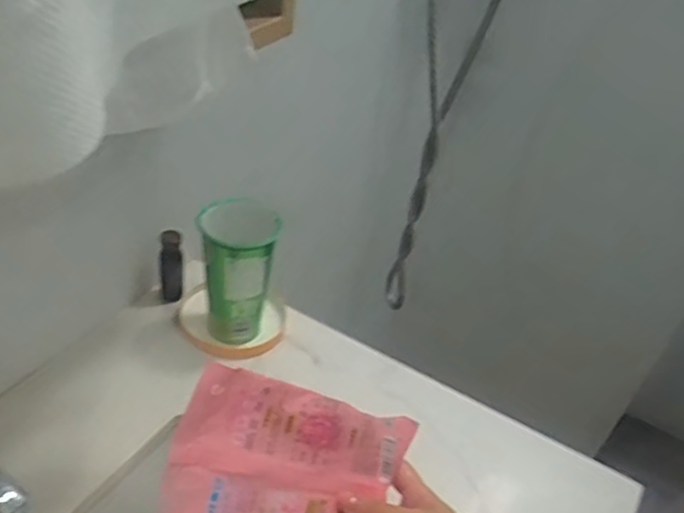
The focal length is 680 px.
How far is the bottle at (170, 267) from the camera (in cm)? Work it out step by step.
Edge pixels: (171, 229), (171, 303)
Physical size: about 8.4 cm
Size in the image = 303 - 229 = 74 px
Distance = focal length * physical size / size in the image = 680 * 8.4 / 74 = 77.2 cm
